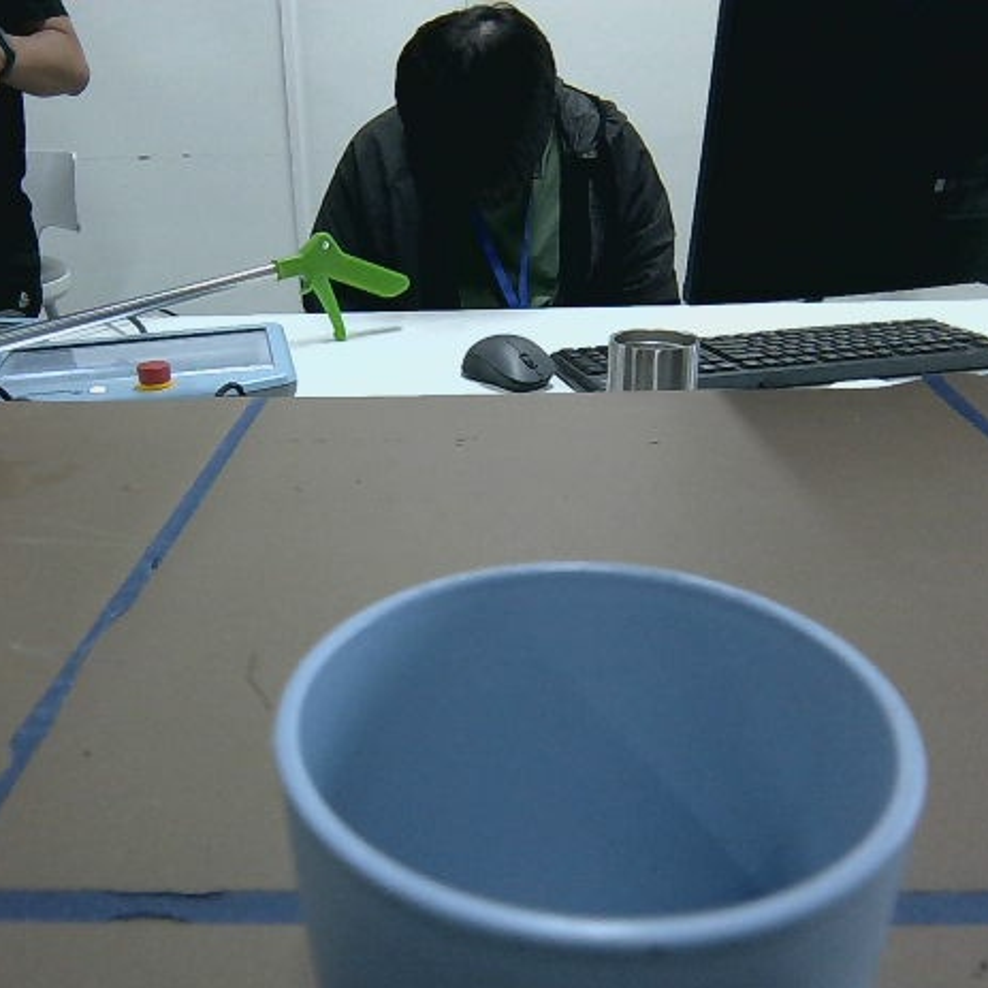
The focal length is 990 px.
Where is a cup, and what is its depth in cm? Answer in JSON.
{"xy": [594, 790], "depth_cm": 17.0}
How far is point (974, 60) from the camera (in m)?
0.626
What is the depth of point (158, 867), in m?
0.248
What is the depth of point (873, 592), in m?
0.367
